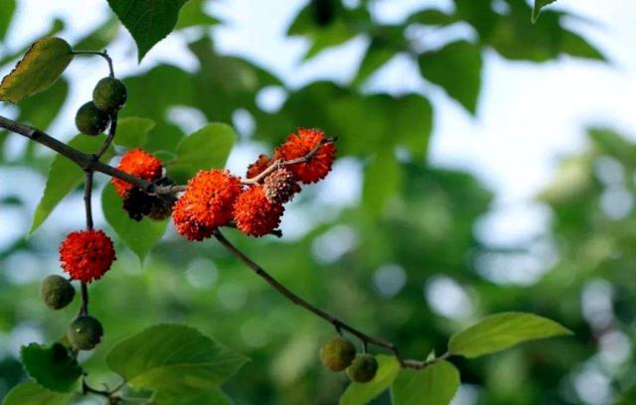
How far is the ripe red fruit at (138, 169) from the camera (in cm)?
187.0
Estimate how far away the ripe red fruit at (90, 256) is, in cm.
184.6
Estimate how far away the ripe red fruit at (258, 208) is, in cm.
178.5
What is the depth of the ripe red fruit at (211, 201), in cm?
179.6
